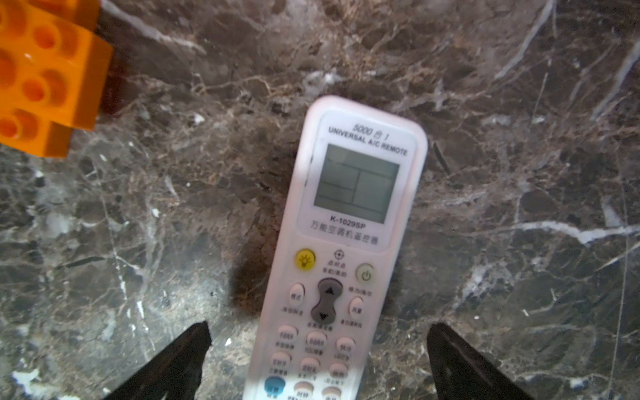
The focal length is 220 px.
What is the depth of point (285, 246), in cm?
9.0
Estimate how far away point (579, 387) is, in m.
0.136
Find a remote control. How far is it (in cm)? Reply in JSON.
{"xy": [346, 242], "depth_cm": 9.1}
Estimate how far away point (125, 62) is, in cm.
9.4
